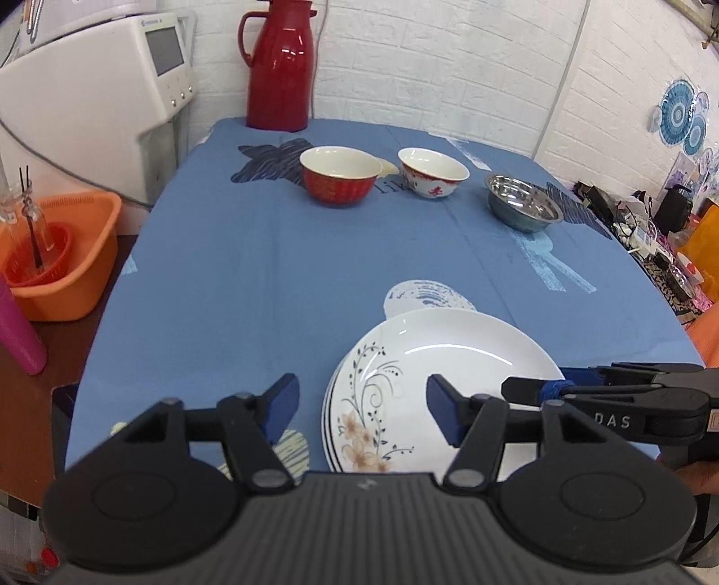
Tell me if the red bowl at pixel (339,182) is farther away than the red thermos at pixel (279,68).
no
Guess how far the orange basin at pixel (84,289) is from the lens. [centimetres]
40
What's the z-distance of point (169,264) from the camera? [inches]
12
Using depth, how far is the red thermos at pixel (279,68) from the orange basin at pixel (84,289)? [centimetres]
54
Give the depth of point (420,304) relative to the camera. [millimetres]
339
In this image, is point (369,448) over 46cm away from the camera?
no
